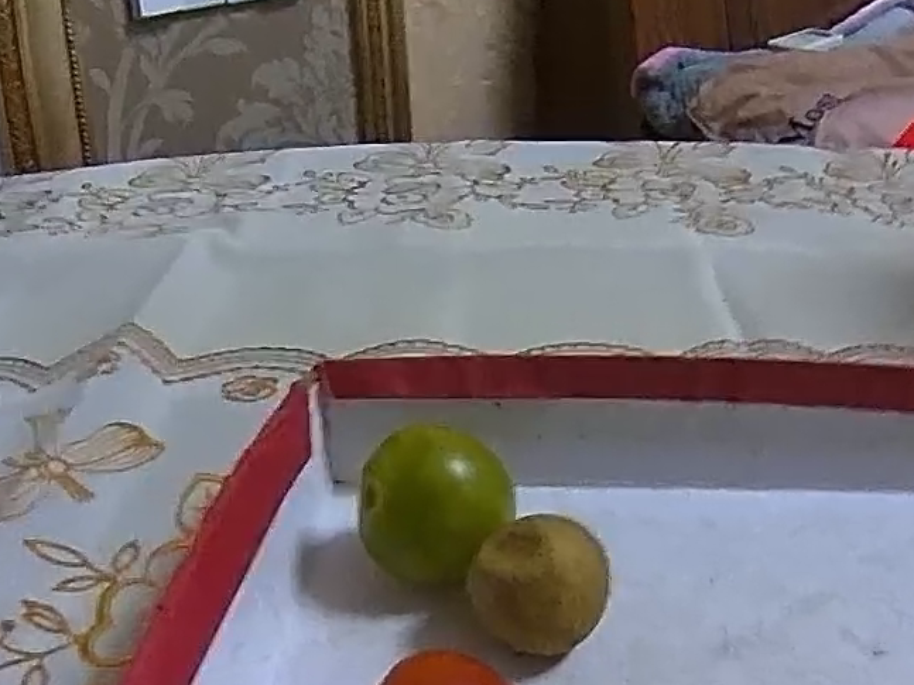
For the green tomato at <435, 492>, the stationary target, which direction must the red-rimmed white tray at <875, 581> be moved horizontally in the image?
left
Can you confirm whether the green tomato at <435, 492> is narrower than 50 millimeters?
yes
